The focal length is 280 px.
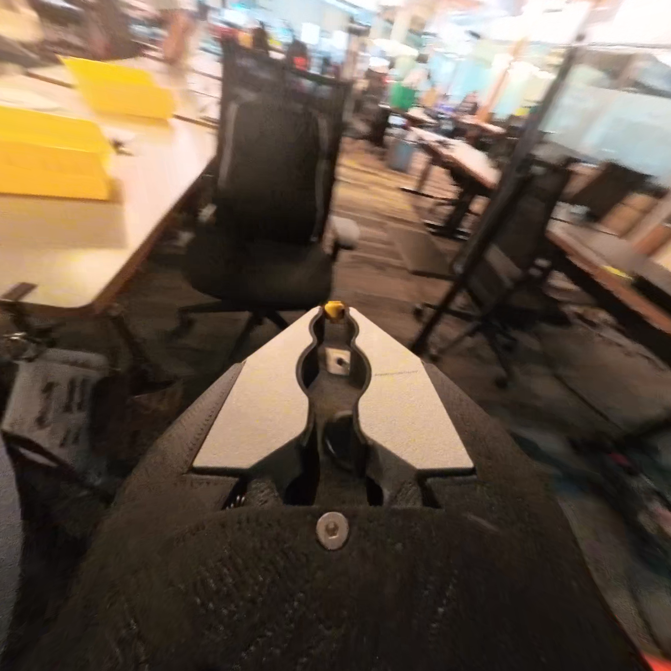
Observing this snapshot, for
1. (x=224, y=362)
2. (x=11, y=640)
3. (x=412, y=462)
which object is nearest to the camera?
(x=412, y=462)

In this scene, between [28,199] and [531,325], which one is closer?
[28,199]

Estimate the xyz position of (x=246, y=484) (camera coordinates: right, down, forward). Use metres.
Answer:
(-0.020, 0.033, 0.062)

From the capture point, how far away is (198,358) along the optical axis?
1.198 meters

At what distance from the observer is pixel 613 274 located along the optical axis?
50.27 inches

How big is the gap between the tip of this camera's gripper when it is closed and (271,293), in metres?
0.811

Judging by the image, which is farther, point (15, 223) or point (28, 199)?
point (28, 199)

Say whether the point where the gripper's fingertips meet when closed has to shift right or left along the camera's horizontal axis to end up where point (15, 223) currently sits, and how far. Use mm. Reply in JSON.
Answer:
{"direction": "left", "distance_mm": 588}

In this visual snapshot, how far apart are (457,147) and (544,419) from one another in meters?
2.838

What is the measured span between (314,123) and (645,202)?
415.5 cm

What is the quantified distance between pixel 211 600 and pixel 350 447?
3.549ft

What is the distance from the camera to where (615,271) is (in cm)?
131.8

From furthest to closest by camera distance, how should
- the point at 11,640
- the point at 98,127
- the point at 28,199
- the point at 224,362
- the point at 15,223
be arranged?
1. the point at 224,362
2. the point at 98,127
3. the point at 28,199
4. the point at 15,223
5. the point at 11,640

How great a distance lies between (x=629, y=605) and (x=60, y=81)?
9.431ft

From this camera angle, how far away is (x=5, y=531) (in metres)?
0.311

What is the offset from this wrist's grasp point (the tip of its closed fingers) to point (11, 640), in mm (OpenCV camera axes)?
(-438, 426, 227)

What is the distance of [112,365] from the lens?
0.707 metres

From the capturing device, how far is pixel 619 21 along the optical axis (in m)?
4.446

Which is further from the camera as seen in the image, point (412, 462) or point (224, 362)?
point (224, 362)

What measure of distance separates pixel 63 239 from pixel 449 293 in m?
0.765

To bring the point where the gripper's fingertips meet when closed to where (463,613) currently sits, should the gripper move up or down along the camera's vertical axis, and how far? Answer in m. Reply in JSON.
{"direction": "down", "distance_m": 0.054}

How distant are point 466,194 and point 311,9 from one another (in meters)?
5.144

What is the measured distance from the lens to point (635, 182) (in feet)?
6.814

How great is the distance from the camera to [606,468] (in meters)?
1.355

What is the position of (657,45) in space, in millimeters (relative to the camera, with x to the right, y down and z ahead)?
(4593, -4135, 4010)

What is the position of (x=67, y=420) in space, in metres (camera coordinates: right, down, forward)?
(-0.530, 0.168, 0.558)

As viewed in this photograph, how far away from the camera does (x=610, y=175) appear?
2250 millimetres
